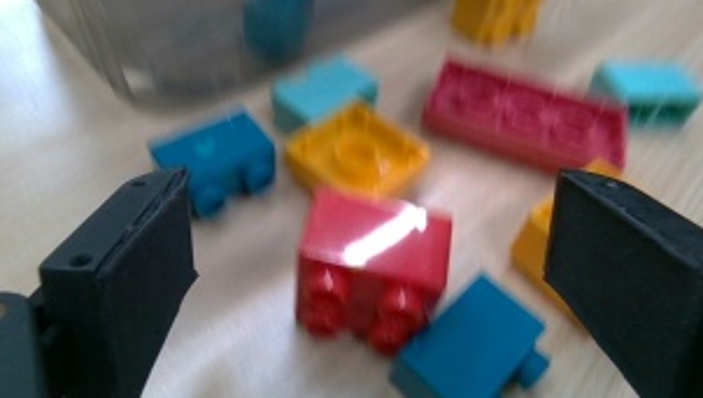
**Question:** Tell me the depth offset from the red brick at pixel (373, 261) to point (47, 136). Tell me briefly.
**Answer:** It's 0.050 metres deeper.

**Question:** Which is further off, point (578, 26) or point (469, 98)? Tell me briefly.
**Answer:** Farther: point (578, 26)

**Question:** Tell me the distance from the camera to point (515, 178). Tell me briefly.
**Answer:** Somewhere near 0.169 metres.

**Question:** what is distance of point (206, 22) to the camera
Tell me briefly.
**Answer:** 0.143 metres.

